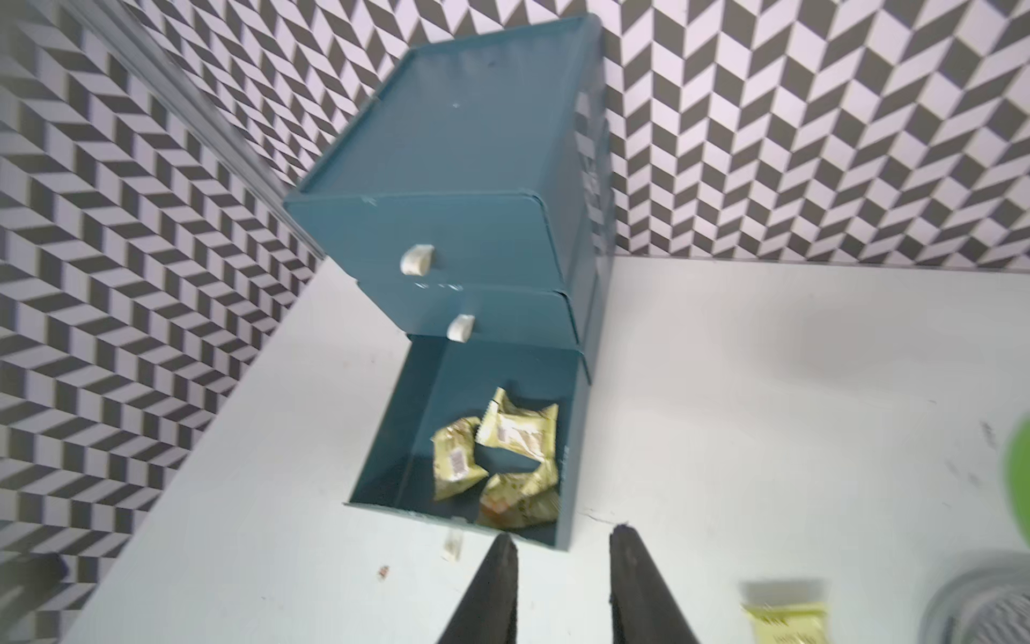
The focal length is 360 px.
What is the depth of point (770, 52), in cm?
27.8
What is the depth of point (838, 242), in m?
0.376
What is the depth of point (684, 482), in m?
0.315
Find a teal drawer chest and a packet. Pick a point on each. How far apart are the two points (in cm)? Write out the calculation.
Teal drawer chest: pixel (452, 199), depth ~ 19.6 cm
Packet: pixel (456, 470), depth ~ 32.8 cm
Gap across the image ~ 18.7 cm
Depth gap = 32.8 - 19.6 = 13.2 cm
Distance = sqrt(gap across the image**2 + depth gap**2) = sqrt(18.7**2 + 13.2**2) = 22.9 cm
